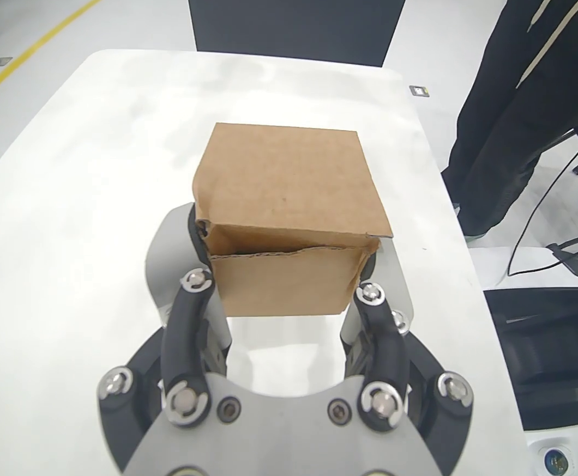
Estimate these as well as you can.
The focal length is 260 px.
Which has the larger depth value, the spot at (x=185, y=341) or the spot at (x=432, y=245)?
The spot at (x=432, y=245), I'd say.
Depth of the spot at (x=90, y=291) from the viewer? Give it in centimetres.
About 23.7 cm from the camera.
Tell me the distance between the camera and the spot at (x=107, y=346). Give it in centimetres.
Looks like 21.5 cm.
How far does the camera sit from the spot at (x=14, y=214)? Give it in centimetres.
It's about 27.1 cm away.
